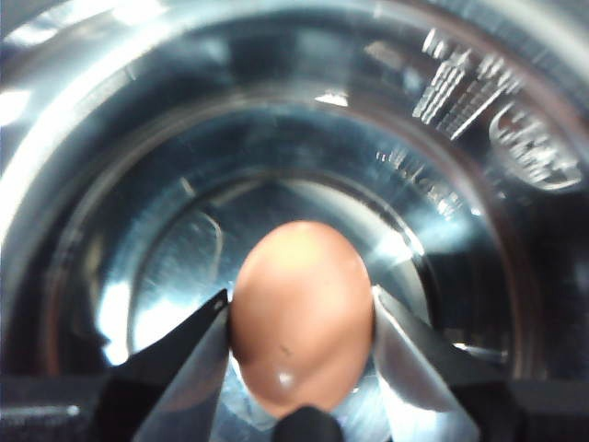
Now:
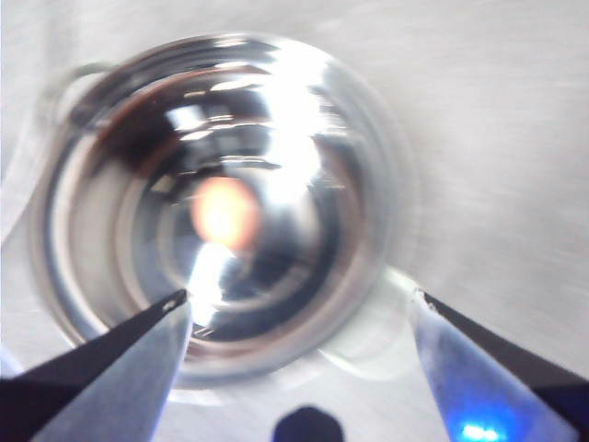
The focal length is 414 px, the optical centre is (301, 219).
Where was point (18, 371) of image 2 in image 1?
out of view
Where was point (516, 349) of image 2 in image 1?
on the gripper
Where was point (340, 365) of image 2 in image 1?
out of view
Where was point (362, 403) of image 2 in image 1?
out of view
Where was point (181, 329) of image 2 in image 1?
on the gripper
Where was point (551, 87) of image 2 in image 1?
out of view
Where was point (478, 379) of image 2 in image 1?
on the gripper
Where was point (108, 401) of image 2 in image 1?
on the gripper
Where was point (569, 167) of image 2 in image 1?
out of view
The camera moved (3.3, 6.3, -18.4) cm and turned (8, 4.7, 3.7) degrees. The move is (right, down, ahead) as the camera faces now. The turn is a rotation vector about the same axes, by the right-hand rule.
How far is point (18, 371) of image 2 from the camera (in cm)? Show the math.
Same point in image 1: out of view, so can't triangulate
Depth ≈ 36.3 cm
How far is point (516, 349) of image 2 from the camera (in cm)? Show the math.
Same point in image 1: it moves with the camera, so can't triangulate
Depth ≈ 8.1 cm
